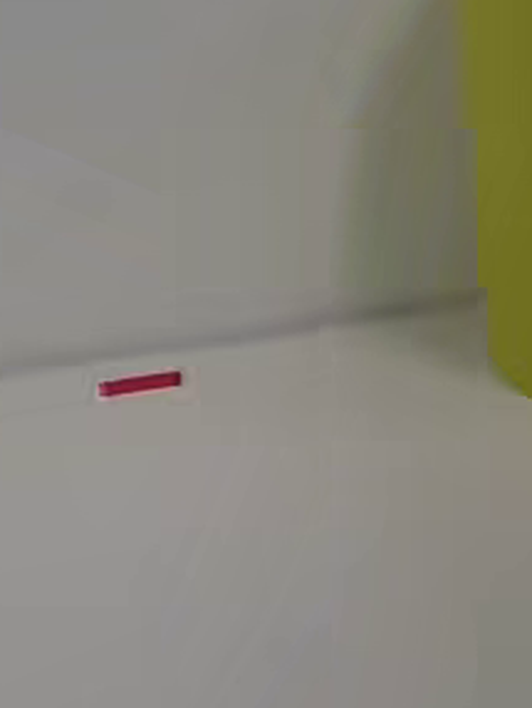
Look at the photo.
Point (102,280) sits 56.4 centimetres from the camera.
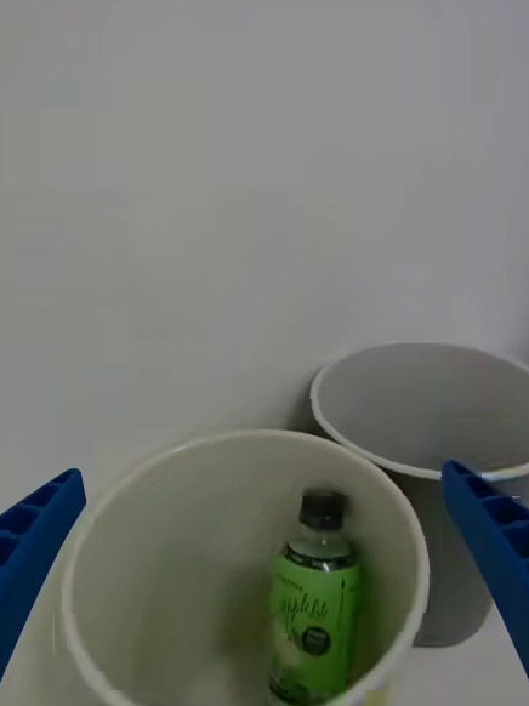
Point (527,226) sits 62.0 centimetres from the camera.
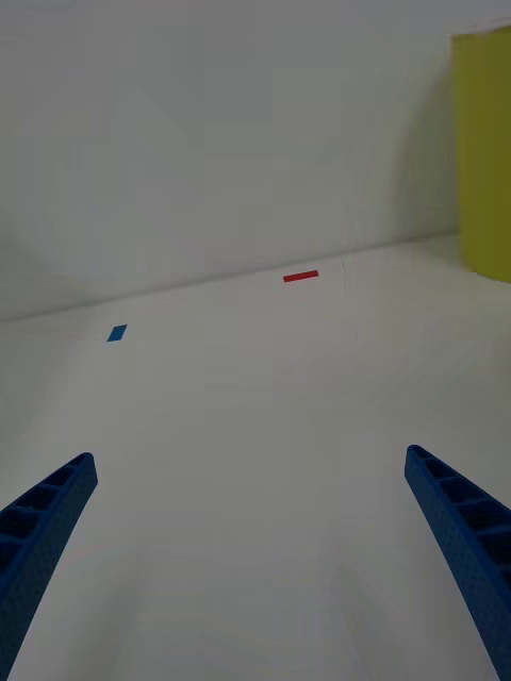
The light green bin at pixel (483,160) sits 39.0 centimetres from the camera.
